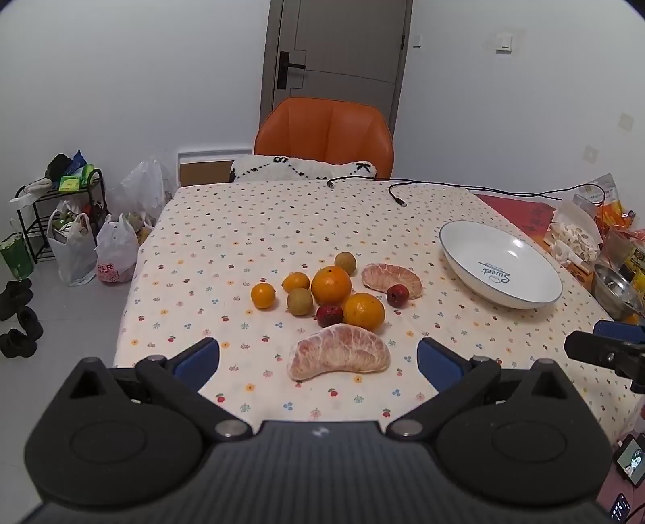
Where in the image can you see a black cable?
(399,200)

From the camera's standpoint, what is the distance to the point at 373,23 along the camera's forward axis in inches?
52.87

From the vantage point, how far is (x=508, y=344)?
28.2cm

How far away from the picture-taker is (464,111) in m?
1.192

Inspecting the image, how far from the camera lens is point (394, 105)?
67.18 inches

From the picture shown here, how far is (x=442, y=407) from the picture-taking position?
6.7cm

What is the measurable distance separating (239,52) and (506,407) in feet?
5.927

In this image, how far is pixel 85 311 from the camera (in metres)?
1.126

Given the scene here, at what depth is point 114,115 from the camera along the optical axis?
1239 mm

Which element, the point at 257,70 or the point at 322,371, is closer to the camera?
the point at 322,371

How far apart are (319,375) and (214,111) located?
1.671 metres

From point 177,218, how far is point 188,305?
20.9cm

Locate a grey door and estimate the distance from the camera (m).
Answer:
(341, 48), 1.412 m

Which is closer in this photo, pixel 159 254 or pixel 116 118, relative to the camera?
pixel 159 254

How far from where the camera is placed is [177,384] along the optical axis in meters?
0.076

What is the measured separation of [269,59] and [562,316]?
5.671 ft

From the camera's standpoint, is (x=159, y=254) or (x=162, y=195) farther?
(x=162, y=195)

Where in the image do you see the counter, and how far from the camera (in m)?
[226,242], 0.388 m

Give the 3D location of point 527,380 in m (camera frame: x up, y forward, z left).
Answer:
(-0.034, 0.071, -0.063)

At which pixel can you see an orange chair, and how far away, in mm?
(325,133), 989 mm

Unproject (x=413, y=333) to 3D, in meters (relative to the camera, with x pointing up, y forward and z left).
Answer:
(-0.064, 0.289, -0.093)

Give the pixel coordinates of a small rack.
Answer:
[61, 202]
